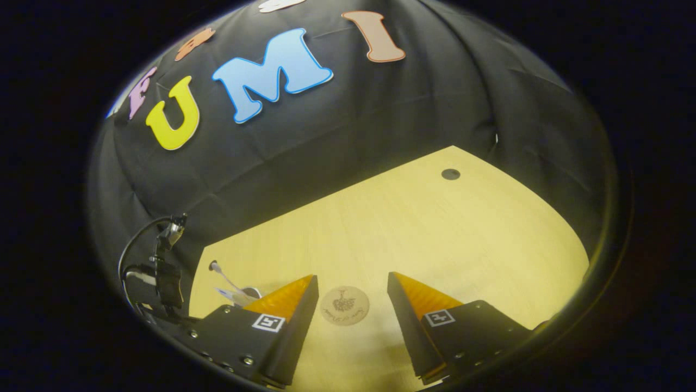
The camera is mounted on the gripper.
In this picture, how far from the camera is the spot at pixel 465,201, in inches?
13.0 in
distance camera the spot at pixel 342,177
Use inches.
23.8 in
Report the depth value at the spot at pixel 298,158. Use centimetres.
53.8 cm
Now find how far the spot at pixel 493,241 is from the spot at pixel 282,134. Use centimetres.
62.5 cm
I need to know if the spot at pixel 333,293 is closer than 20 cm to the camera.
no
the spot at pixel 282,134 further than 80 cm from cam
no
